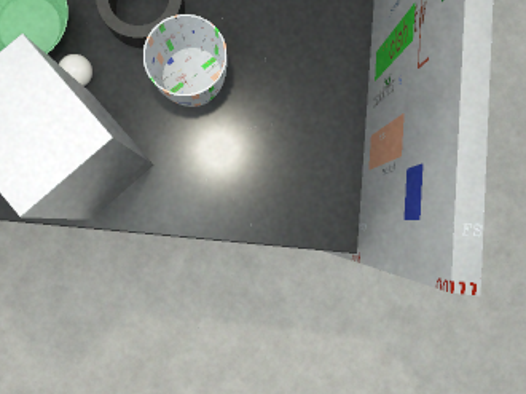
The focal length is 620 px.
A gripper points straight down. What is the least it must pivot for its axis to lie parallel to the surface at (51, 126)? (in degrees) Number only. 90
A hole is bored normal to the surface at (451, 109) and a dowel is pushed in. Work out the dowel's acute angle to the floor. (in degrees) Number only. 1
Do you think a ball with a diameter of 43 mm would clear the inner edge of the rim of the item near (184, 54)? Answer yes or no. yes
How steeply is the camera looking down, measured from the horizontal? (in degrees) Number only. 87
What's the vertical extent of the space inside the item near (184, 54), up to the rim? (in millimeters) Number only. 102
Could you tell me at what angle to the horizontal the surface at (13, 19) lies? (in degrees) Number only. 0
